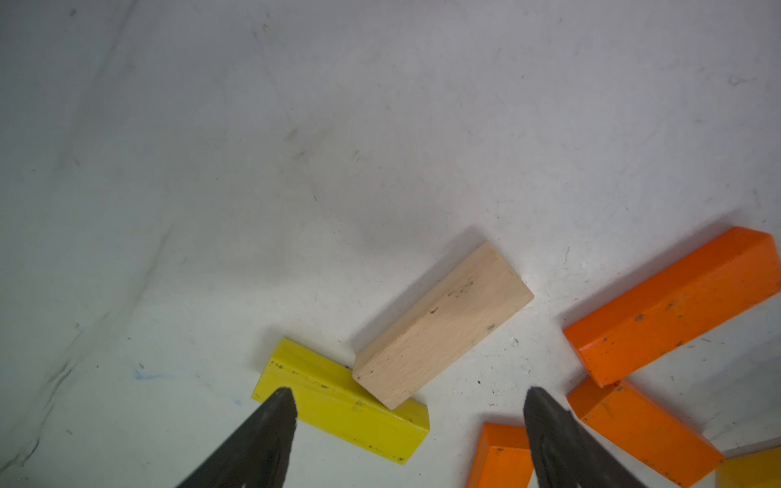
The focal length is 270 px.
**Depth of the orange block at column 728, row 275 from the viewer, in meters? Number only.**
0.117

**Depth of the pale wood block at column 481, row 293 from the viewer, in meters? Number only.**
0.119

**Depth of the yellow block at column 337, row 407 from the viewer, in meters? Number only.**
0.140

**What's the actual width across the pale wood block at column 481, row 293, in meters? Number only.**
0.031

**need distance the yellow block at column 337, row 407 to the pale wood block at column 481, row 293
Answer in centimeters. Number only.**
9.1

